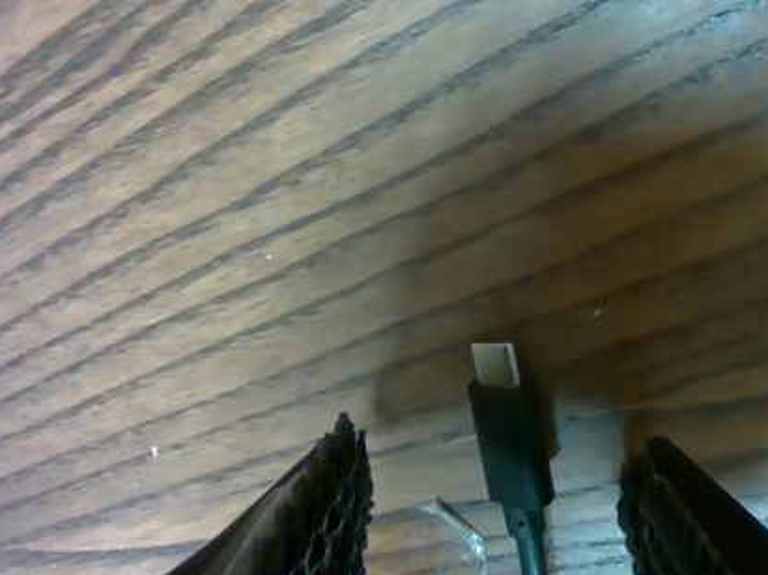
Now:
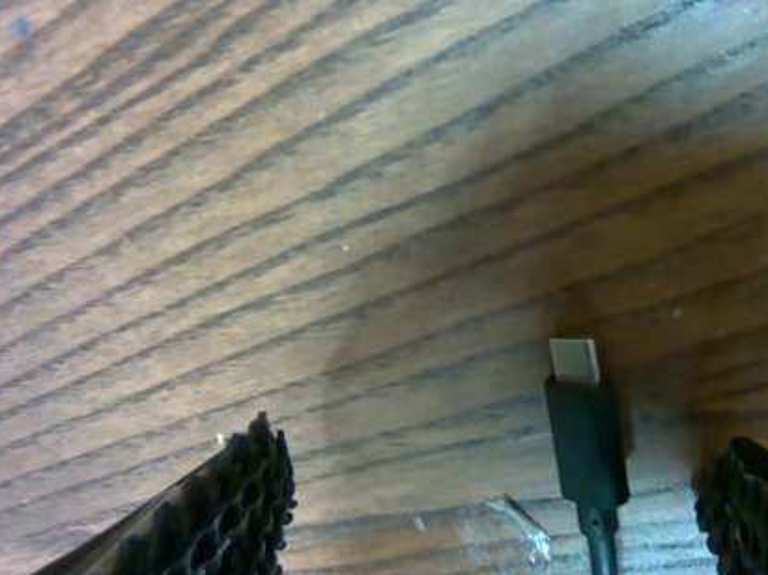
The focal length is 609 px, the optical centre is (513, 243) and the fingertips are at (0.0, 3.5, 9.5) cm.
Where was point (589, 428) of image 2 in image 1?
[512, 431]
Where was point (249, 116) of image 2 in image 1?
[167, 126]
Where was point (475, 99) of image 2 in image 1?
[389, 105]
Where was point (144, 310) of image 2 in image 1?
[72, 325]
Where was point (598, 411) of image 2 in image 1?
[520, 414]
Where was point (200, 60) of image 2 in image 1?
[114, 70]
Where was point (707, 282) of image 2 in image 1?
[623, 283]
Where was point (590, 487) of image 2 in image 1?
[516, 489]
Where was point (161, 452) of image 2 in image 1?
[96, 467]
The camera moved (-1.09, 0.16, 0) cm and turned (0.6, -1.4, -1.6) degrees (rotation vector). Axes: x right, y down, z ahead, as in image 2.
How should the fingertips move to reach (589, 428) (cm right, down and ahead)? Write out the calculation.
Same point in image 1: (512, 431)
Lens distortion: small
With the camera's turn undone = (512, 431) rotated by (-0.6, 1.4, 1.6) degrees = (522, 438)
Disparity in x = 522 - 589 = -67 px
Pixels from centre = 522 - 513 = 9 px
Depth = (focal length * move right - pixels from centre * move ahead) / disparity = (609 * (-1.09) - 9 * 0) / (-67) = (-663.81 - 0) / (-67) = -663.81 / (-67) = 9.9 cm
Right of the camera = (x - centre x) * depth / focal length = (589 - 513) * 9.9 / 609 = 1.2 cm
Down from the camera = (y - centre y) * depth / focal length = (428 - 243) * 9.9 / 609 = 3.0 cm
Offset = (right, down, depth) - fingertips = (1.2, 3.0, 9.9) - (0.0, 3.5, 9.5) = (1.2, -0.5, 0.4) cm
Would the fingertips close on that exact spot? maybe
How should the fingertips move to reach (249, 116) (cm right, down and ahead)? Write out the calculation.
Same point in image 1: (167, 126)
Lens distortion: small
With the camera's turn undone = (167, 126) rotated by (-0.6, 1.4, 1.6) degrees = (190, 125)
Disparity in x = 190 - 249 = -59 px
Pixels from centre = 190 - 513 = -323 px
Depth = (focal length * move right - pixels from centre * move ahead) / disparity = (609 * (-1.09) - (-323) * 0) / (-59) = (-663.81 - 0) / (-59) = -663.81 / (-59) = 11.3 cm
Right of the camera = (x - centre x) * depth / focal length = (249 - 513) * 11.3 / 609 = -4.9 cm
Down from the camera = (y - centre y) * depth / focal length = (116 - 243) * 11.3 / 609 = -2.4 cm
Offset = (right, down, depth) - fingertips = (-4.9, -2.4, 11.3) - (0.0, 3.5, 9.5) = (-4.9, -5.9, 1.8) cm
Would the fingertips close on that exact spot? no
